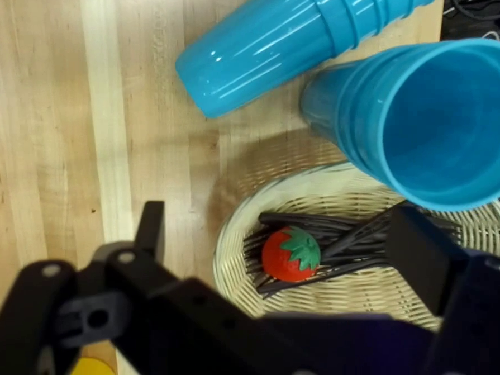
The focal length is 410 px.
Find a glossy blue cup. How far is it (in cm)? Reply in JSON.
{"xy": [432, 111], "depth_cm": 25.7}
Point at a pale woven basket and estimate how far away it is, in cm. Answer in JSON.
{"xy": [333, 189], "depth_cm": 35.2}
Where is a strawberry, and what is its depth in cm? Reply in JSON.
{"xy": [290, 250], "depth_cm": 32.1}
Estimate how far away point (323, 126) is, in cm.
28.2
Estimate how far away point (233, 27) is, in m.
0.271
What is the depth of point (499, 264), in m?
0.114
